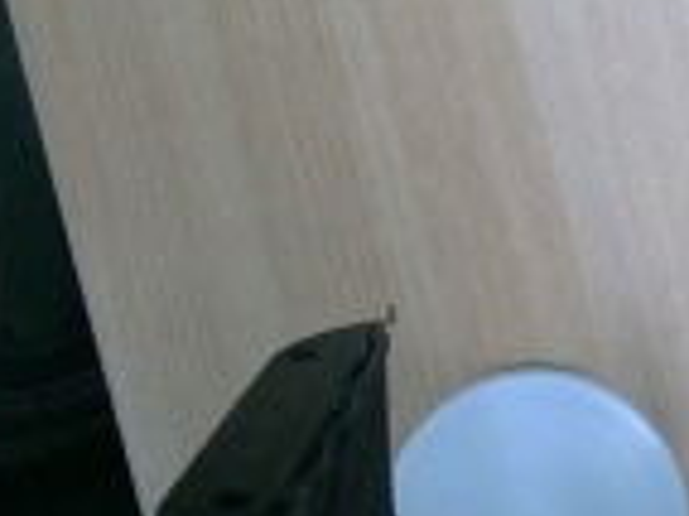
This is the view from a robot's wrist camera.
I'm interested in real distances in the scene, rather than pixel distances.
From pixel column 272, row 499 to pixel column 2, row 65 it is 239 mm.
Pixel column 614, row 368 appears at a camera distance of 183 mm.
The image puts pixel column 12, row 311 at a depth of 304 mm.
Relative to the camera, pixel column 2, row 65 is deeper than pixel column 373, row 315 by 98 mm.
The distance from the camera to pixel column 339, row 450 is 83 mm.
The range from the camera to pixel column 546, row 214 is 187 mm.
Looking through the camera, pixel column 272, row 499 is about 72 mm away.
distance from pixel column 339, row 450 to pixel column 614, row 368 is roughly 111 mm
